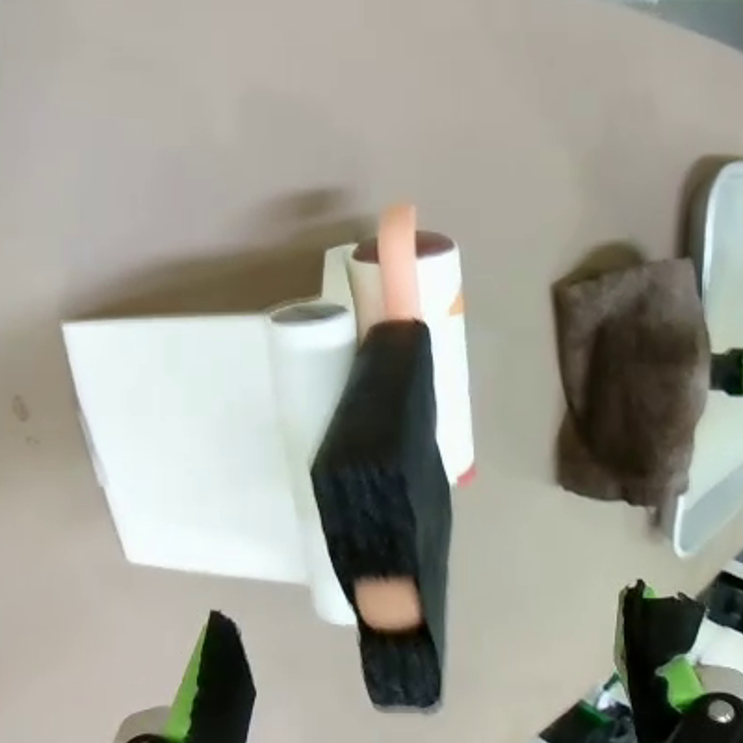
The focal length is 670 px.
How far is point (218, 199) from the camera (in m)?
0.24
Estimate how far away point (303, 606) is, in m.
0.34
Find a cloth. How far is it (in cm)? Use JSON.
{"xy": [632, 333], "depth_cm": 39.2}
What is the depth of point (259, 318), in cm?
19.5
